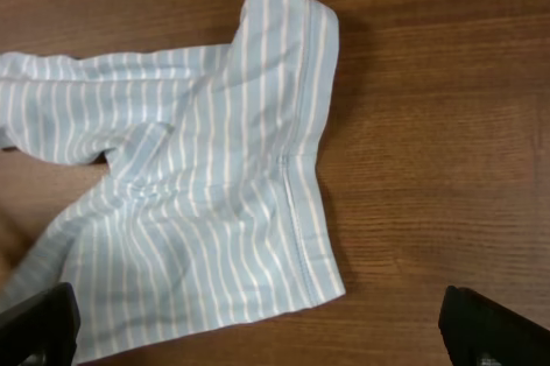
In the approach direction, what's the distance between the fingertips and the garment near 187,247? 0.128 m
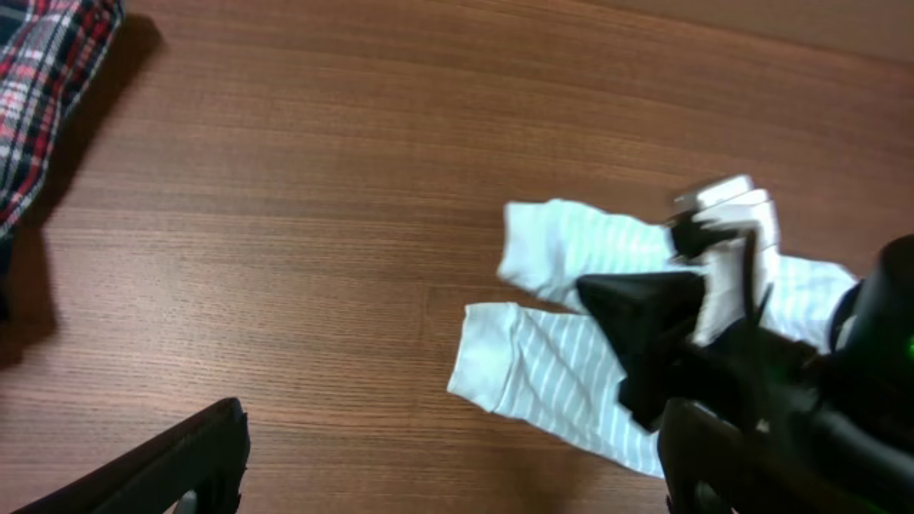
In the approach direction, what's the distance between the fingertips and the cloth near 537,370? 0.181 m
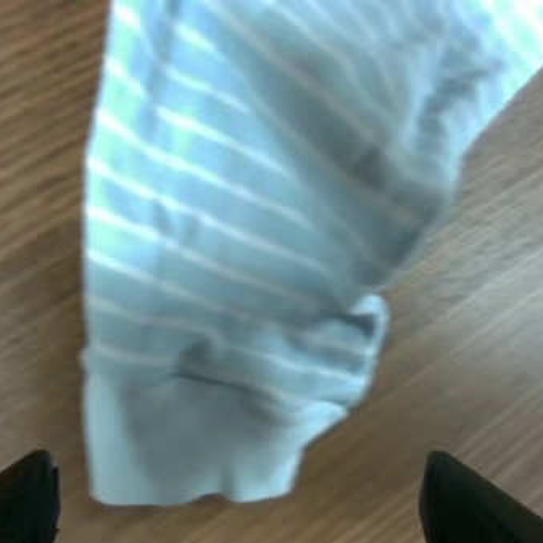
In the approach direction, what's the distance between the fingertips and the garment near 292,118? 0.074 m
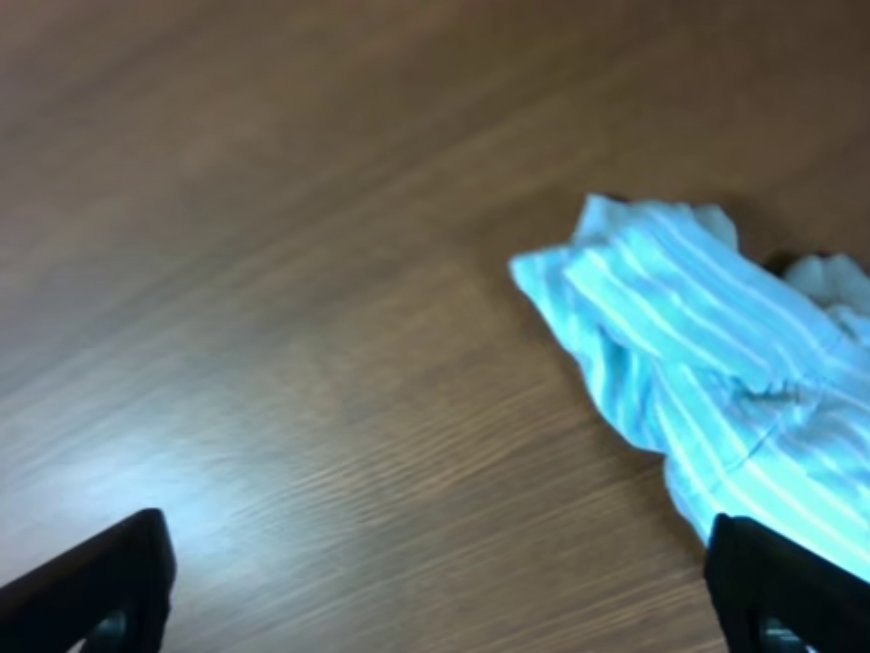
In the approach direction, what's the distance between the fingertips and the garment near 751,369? 0.111 m
